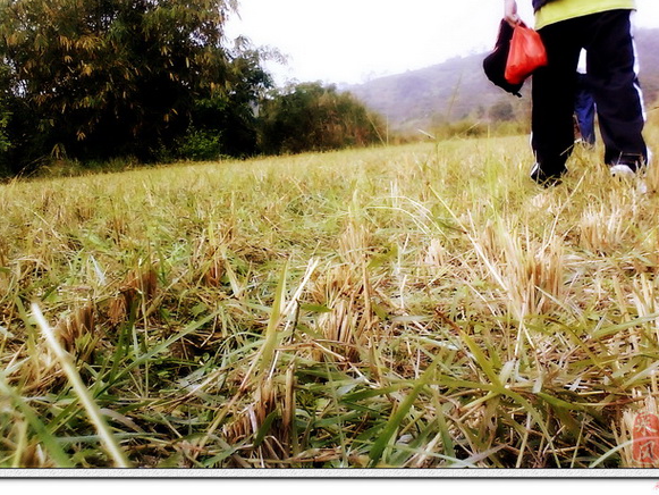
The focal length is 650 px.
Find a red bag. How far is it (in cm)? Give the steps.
Position in the image: (524, 55)
Edges: (516, 83), (530, 28)
Size in the image = √((530 - 516)² + (83 - 28)²) = 57 px
Actual size ≈ 29.0 cm
Distance = focal length × actual size / size in the image = 650 × 29.0 / 57 = 330.7 cm
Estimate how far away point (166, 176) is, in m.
3.46
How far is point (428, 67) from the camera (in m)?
3.31
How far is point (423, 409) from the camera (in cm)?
252.1
